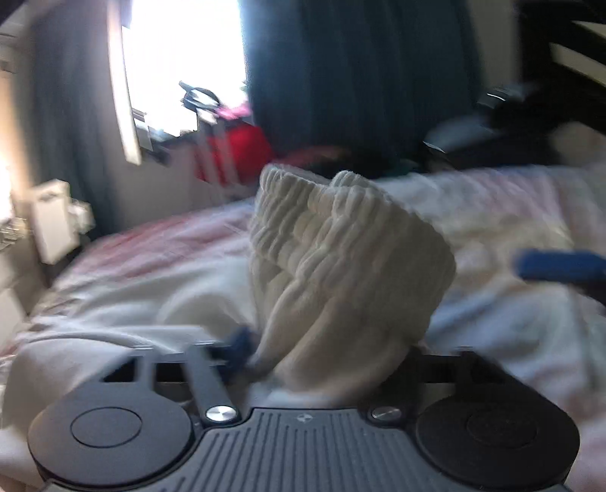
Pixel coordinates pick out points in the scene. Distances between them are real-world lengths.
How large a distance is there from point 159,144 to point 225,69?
60.7cm

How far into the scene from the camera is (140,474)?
1.38 inches

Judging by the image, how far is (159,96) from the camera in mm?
1412

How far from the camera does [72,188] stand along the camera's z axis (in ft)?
4.383

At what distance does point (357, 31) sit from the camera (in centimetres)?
117.5

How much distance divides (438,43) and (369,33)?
0.457 metres

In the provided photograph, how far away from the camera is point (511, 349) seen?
0.161 meters

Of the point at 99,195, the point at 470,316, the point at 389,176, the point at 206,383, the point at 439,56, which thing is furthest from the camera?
the point at 99,195

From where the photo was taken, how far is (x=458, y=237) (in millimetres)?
340

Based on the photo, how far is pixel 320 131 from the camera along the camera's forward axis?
1431mm

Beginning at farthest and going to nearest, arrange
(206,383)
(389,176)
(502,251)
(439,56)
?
(439,56) > (389,176) > (502,251) > (206,383)

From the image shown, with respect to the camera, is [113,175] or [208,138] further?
[113,175]

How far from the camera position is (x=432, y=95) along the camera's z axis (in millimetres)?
1351

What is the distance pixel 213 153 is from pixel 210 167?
0.230 feet

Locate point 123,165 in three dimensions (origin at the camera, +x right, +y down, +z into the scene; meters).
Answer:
(-1.153, -0.608, 1.465)

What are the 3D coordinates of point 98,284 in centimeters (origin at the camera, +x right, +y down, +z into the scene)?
(-34.1, 3.9, 37.8)

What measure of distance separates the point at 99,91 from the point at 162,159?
0.737 metres

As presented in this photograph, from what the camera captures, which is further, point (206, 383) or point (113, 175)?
point (113, 175)

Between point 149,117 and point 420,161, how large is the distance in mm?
1646

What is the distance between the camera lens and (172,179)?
5.011 feet

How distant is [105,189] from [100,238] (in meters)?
0.332

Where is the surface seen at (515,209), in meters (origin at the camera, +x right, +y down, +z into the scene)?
(0.367, -0.088, 0.380)

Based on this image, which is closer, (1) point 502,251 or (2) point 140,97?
(1) point 502,251
